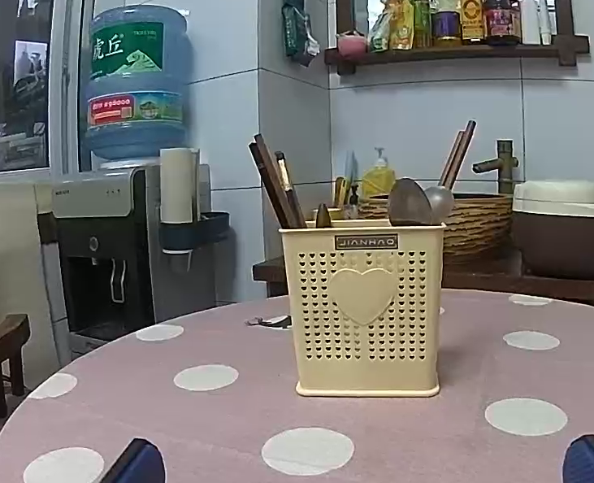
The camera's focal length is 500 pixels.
Has the holder at (367, 311) got more than 0.9 feet of space between it and the camera?
Yes.
closest to cam between pixel (26, 117) and the woven basket at (469, 222)?
The woven basket at (469, 222).
From the viewpoint of this shot, is pixel (52, 335) under 7 feet away?
Yes.
